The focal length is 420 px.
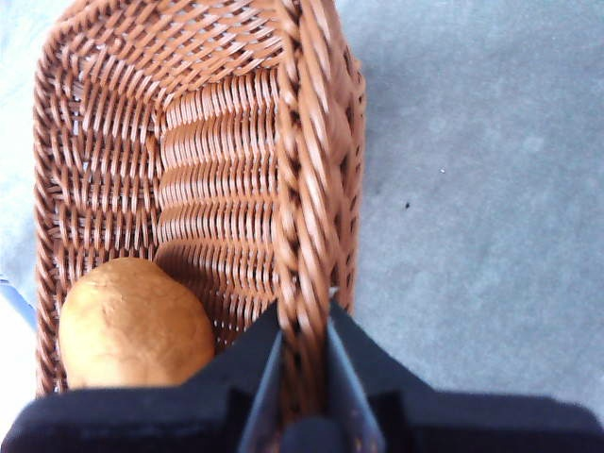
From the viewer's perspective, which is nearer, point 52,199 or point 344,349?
point 344,349

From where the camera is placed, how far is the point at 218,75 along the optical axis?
22.5 cm

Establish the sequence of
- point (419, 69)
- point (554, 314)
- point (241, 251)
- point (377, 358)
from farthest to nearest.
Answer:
1. point (419, 69)
2. point (554, 314)
3. point (241, 251)
4. point (377, 358)

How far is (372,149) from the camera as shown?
12.31 inches

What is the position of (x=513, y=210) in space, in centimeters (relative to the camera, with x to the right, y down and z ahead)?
(12.5, -0.9, 26.2)

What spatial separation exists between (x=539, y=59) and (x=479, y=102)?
0.042 m

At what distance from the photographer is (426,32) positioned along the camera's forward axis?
311 millimetres

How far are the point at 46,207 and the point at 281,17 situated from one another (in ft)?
0.568

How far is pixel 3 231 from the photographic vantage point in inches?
20.09

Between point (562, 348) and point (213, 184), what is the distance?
211mm

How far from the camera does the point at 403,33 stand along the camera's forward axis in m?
0.319

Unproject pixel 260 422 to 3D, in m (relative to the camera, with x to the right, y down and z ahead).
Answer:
(-0.011, 0.042, 0.091)

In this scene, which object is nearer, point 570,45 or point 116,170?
point 116,170

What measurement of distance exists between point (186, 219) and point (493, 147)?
0.641 ft

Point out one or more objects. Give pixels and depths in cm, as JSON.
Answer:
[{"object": "reddish-brown wicker basket", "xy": [302, 189], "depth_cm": 10.5}]

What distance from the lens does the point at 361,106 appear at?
0.155 metres

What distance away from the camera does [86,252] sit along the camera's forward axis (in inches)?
8.86

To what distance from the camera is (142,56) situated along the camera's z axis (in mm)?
225
